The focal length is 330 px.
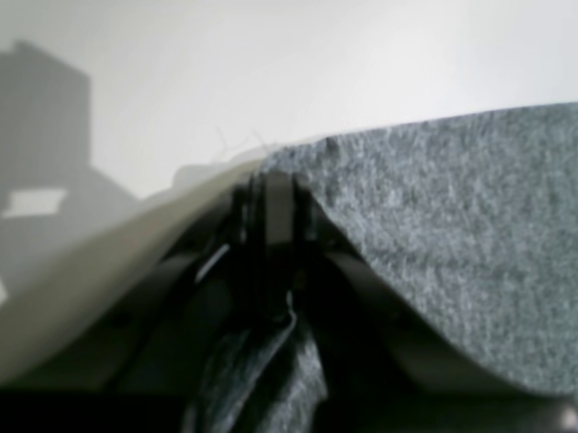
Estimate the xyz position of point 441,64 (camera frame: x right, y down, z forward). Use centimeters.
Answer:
(7.6, -7.6, 16.9)

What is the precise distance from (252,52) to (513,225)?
0.16 meters

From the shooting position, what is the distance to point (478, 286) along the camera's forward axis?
0.17m

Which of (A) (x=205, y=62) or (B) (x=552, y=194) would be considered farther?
(B) (x=552, y=194)

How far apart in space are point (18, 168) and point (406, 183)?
148 millimetres

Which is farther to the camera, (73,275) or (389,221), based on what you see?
(389,221)

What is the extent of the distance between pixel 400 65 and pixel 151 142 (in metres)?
0.12

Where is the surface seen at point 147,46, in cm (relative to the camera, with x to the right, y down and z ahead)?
(-4.9, -5.9, 11.1)

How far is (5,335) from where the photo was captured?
0.295ft

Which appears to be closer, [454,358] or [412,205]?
[454,358]

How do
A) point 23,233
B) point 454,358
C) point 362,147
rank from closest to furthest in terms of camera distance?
point 454,358 → point 23,233 → point 362,147

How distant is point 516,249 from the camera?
18.0 cm

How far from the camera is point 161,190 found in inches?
4.33

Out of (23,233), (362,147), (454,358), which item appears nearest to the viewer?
(454,358)

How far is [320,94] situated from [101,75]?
8.2cm

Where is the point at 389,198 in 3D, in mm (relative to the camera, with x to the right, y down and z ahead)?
(44, -8, 148)

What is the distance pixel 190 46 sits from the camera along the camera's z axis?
0.12m

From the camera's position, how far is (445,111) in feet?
0.55

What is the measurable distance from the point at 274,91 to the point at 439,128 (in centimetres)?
8.7

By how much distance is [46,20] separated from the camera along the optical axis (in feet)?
0.32

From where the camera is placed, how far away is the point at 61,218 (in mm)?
97

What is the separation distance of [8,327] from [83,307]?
20 millimetres

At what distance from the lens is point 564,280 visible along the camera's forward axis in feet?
0.64
